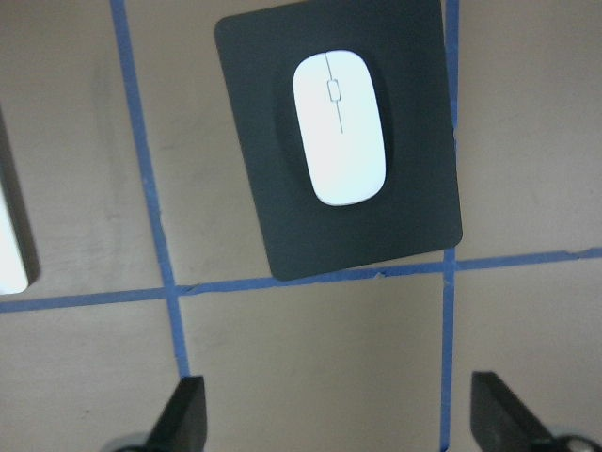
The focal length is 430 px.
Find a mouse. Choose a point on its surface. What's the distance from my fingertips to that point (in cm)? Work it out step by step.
Where the fingertips would meet: pixel (336, 386), depth ≈ 16.0 cm
Mouse: pixel (333, 87), depth ≈ 34.2 cm
Ahead = object depth - fingertip depth = 34.2 - 16.0 = 18.2 cm
Right of the fingertips ≈ 1.0 cm
Down from the fingertips ≈ -16.7 cm
Distance = sqrt(ahead^2 + right^2 + down^2) = sqrt(18.2^2 + 1.0^2 + (-16.7)^2) = 24.7 cm
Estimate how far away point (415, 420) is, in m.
0.452
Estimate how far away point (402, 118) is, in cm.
36.6
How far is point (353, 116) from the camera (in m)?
0.347
